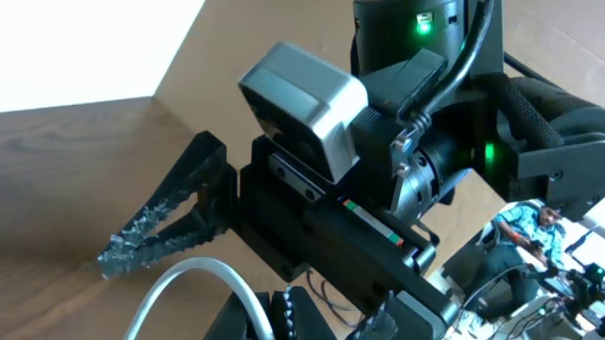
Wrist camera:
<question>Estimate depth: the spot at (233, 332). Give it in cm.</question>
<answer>7.0 cm</answer>
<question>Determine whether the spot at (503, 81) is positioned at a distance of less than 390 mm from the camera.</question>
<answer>Yes</answer>
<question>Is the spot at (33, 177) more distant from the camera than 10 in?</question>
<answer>Yes</answer>
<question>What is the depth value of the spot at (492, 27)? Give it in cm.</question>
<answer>20.1 cm</answer>
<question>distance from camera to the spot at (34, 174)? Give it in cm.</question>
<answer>55.7 cm</answer>
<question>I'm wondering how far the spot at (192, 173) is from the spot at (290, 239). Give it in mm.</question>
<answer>58 mm</answer>
